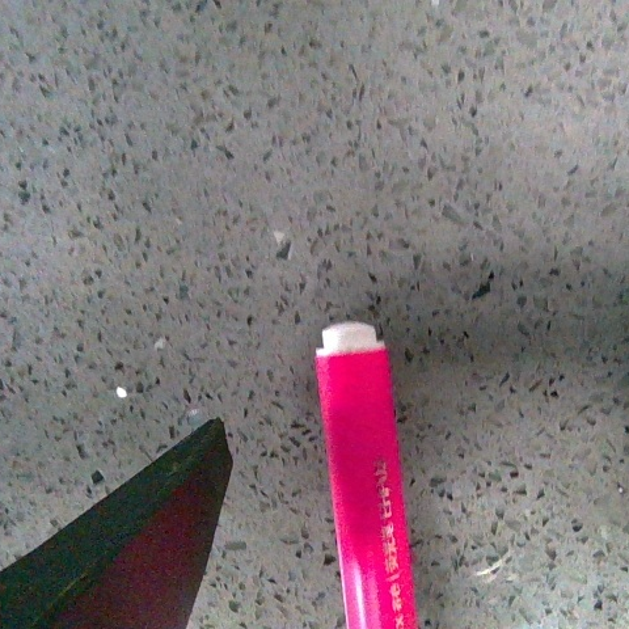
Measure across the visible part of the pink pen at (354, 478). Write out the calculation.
Physical span ≈ 1.5 cm
Edges: (330, 481), (400, 473)
Apparent span = √((400 - 330)² + (481 - 473)²) = 70 px
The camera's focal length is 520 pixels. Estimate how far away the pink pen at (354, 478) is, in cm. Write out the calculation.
Distance from the camera = focal length · physical span / apparent span = 520 · 1.5 / 70 = 11.1 cm
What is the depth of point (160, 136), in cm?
12.8
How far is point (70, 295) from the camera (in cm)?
13.0
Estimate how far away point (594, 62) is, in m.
0.12
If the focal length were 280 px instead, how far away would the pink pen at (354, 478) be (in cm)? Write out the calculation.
Distance from the camera = focal length · physical span / apparent span = 280 · 1.5 / 70 = 6.0 cm
